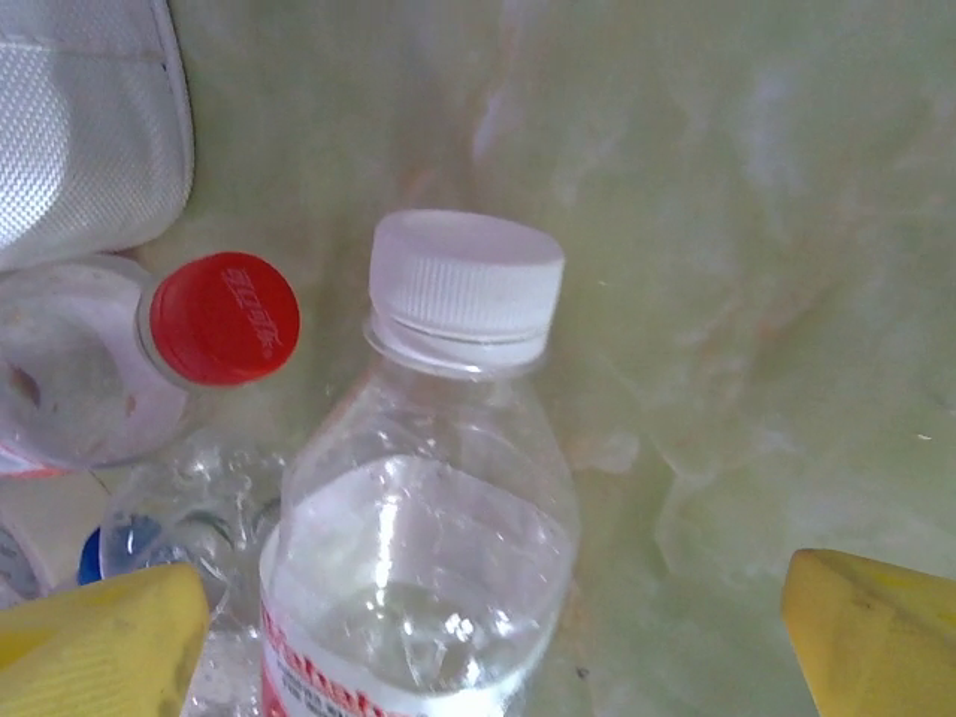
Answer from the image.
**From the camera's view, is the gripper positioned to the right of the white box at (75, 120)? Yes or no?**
yes

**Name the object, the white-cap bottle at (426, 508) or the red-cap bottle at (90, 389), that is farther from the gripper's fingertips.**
the red-cap bottle

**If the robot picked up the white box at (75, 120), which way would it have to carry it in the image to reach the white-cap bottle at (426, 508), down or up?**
down

